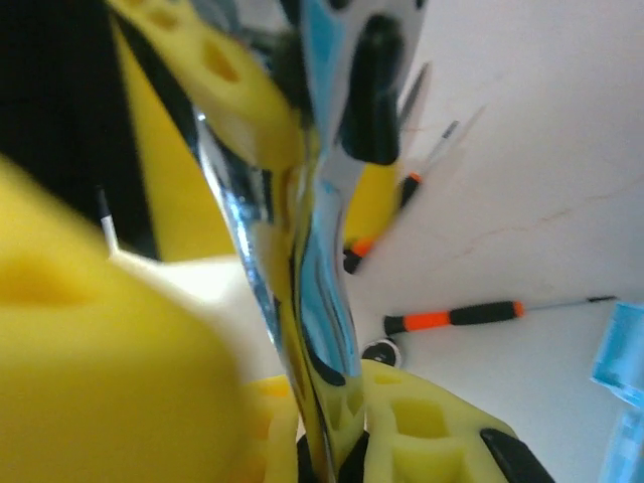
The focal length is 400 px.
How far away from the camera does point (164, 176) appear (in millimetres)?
88

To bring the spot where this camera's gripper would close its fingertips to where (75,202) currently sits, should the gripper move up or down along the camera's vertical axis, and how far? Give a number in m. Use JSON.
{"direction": "up", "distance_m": 0.043}

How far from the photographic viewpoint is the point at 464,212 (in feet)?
0.949

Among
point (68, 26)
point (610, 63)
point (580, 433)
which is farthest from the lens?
point (610, 63)

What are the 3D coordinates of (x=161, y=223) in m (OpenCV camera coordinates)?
(-0.038, -0.004, 0.095)

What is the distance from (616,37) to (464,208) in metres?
0.144

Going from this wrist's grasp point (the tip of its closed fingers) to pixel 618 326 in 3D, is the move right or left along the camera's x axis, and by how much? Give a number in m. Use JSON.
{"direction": "right", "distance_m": 0.165}

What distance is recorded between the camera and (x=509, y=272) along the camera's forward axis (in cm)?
26.4

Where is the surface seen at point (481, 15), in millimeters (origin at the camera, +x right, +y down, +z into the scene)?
(129, -180, 312)

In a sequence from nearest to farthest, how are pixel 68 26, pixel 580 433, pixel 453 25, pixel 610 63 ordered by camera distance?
1. pixel 68 26
2. pixel 580 433
3. pixel 610 63
4. pixel 453 25

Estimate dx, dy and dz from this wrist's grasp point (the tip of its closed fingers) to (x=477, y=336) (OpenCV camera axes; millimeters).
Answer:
(106, 31, 174)

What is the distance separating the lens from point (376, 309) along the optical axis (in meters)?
0.313

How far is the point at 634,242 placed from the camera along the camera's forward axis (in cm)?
23.0

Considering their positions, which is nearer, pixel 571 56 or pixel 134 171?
pixel 134 171

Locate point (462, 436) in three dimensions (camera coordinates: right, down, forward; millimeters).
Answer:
(22, 30, 61)

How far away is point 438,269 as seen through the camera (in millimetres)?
292

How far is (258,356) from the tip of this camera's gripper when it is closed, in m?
0.292

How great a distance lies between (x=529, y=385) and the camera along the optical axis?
245 millimetres

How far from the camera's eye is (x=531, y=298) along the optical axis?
25.4 centimetres

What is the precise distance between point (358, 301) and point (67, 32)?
27.1 centimetres

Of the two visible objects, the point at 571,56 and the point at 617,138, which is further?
the point at 571,56

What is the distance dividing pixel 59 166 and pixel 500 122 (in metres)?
0.283

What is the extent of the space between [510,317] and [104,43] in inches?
10.00

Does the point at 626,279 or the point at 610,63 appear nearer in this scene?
the point at 626,279

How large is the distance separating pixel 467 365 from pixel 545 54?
22.6 cm

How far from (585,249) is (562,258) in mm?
13

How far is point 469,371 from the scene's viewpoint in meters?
0.266
